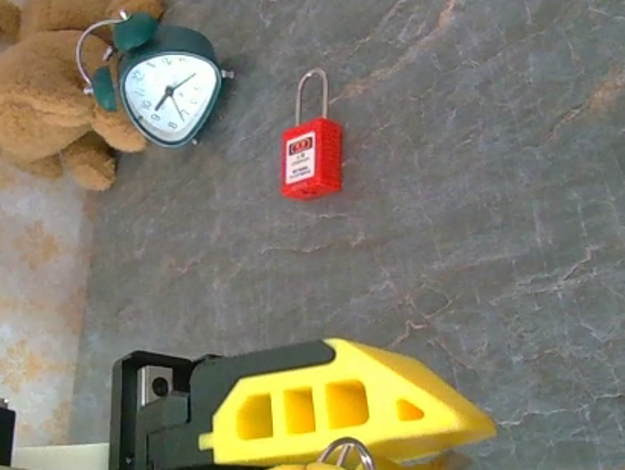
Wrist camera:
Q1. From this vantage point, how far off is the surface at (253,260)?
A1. Close to 446 millimetres.

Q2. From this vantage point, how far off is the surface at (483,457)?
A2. Close to 288 millimetres.

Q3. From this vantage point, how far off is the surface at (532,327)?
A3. Close to 282 millimetres.

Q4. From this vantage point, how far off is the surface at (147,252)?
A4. Close to 565 millimetres.

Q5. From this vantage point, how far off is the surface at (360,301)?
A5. Close to 363 millimetres.

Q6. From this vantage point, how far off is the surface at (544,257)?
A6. Close to 284 millimetres.

